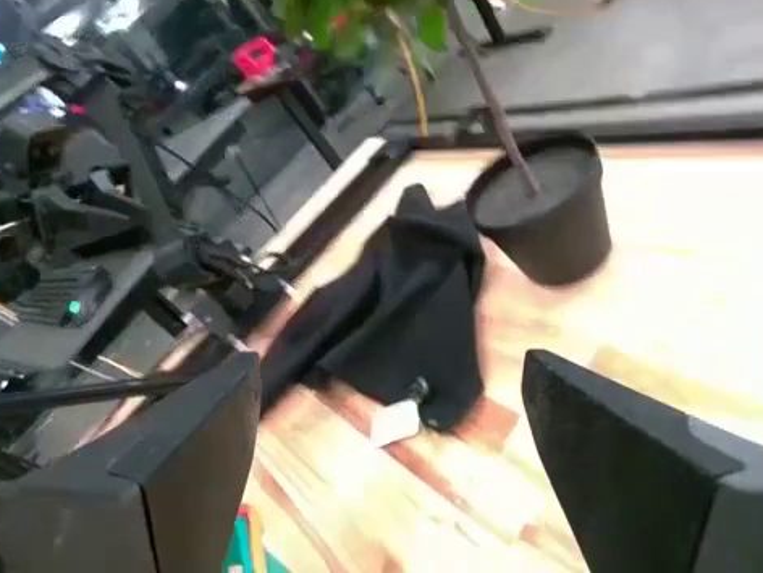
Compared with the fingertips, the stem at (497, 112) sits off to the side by 11cm right.
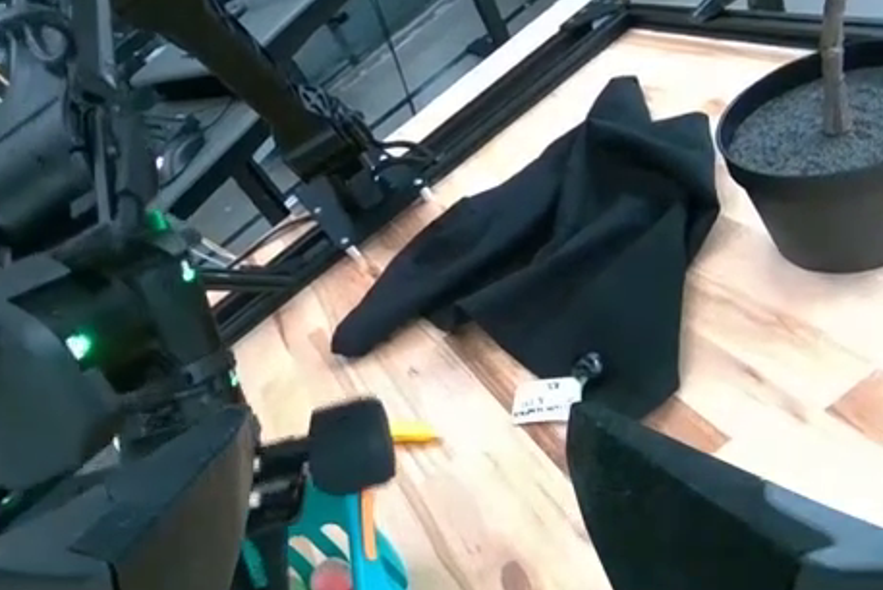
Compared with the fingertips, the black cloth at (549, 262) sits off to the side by 14cm right.
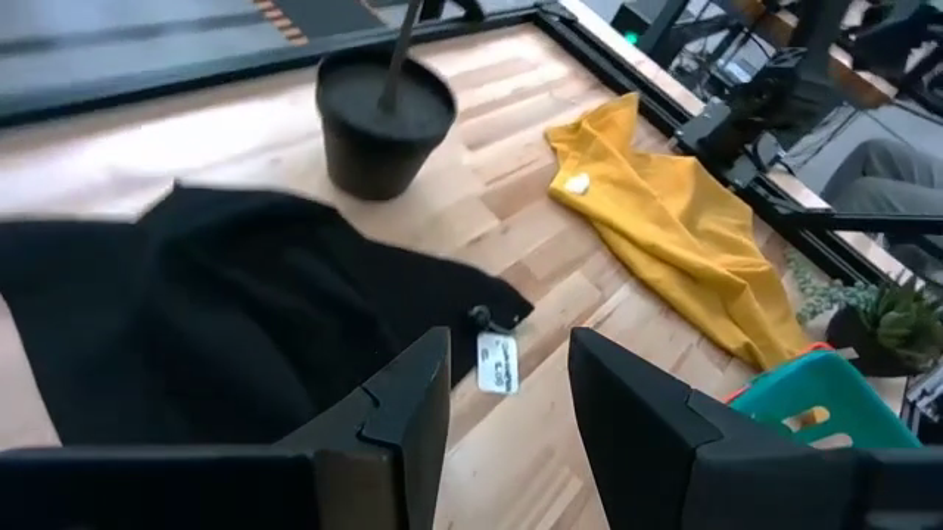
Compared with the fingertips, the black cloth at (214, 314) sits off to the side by 18cm left.
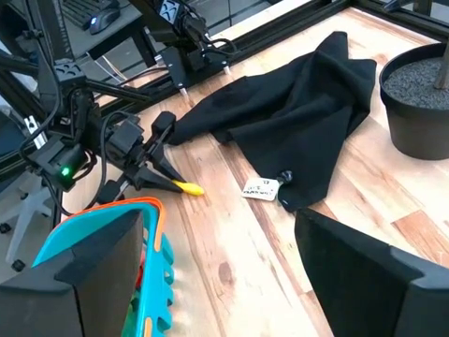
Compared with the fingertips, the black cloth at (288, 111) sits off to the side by 14cm right.
